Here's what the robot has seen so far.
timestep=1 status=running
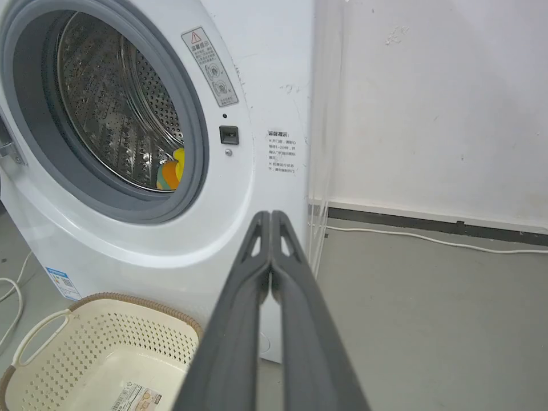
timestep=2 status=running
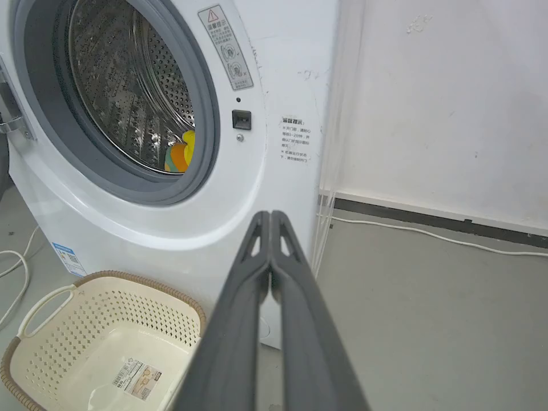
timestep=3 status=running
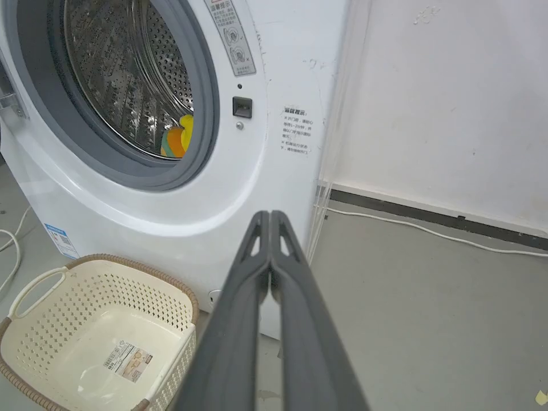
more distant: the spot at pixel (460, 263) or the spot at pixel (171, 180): The spot at pixel (460, 263)
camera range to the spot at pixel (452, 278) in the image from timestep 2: 0.73 meters
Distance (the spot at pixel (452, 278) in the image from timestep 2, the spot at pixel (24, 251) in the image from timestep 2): 1.22 meters
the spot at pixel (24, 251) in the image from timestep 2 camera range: 0.80 meters
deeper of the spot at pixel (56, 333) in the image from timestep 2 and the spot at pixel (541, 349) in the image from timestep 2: The spot at pixel (541, 349) in the image from timestep 2
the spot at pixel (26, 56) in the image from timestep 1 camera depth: 0.37 meters
